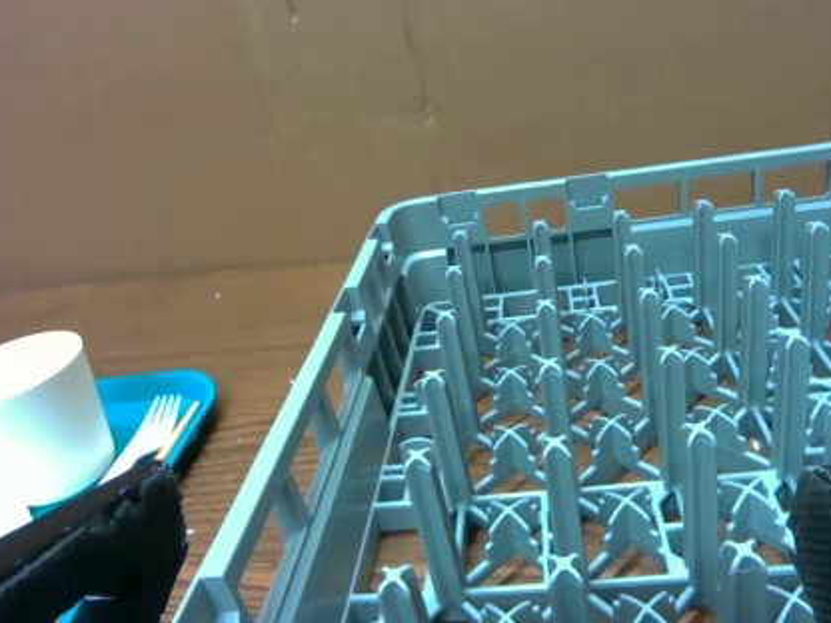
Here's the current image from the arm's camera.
How far is the white cup at (42, 436) beyond where the jaws currently end, along the gripper axis, in inches? Number only.
8.3

Would the gripper have to move left or right to meet the white cup at (42, 436)?
left

